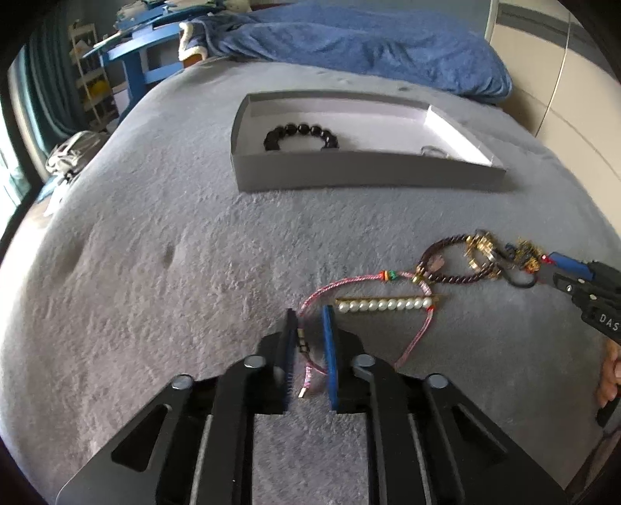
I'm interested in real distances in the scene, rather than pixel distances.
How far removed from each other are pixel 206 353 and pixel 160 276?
0.064 metres

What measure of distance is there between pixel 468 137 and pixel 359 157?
21.3 centimetres

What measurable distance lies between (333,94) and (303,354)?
1.064 ft

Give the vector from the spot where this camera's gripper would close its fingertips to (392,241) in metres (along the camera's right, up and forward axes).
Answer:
(0.057, 0.045, 0.031)

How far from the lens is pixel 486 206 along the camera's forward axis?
200 mm

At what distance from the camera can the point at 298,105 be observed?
0.285m

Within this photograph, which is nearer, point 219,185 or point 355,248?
point 355,248

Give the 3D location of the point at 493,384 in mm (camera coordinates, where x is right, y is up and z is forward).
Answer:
(112, -78, 98)

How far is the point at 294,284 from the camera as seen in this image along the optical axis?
0.138 meters

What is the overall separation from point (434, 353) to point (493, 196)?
21.5cm

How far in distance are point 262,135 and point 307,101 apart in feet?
0.326

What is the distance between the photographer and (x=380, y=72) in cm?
66.3

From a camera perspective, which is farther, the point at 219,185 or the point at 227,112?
the point at 227,112

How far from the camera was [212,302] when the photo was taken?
12.7cm

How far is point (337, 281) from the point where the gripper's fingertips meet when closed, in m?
0.027

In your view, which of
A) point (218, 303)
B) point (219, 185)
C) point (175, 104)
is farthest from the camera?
point (175, 104)

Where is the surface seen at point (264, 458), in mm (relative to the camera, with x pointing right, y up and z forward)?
(-21, -92, 79)

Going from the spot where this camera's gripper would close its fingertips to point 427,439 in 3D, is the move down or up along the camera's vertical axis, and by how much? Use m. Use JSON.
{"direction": "down", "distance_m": 0.019}

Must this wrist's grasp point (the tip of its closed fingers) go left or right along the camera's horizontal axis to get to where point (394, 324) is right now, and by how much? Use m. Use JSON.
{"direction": "right", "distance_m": 0.047}

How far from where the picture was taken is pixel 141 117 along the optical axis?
29.4 centimetres

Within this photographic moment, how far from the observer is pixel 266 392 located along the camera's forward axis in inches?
2.61

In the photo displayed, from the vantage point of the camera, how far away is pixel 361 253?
0.154 meters

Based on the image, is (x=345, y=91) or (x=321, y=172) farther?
(x=345, y=91)

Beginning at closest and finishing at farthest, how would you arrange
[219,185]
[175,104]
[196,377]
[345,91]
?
[196,377] < [219,185] < [345,91] < [175,104]

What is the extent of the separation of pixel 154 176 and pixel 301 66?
0.677m

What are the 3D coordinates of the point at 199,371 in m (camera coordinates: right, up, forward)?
(-0.057, -0.058, 0.103)

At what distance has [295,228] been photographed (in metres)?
0.163
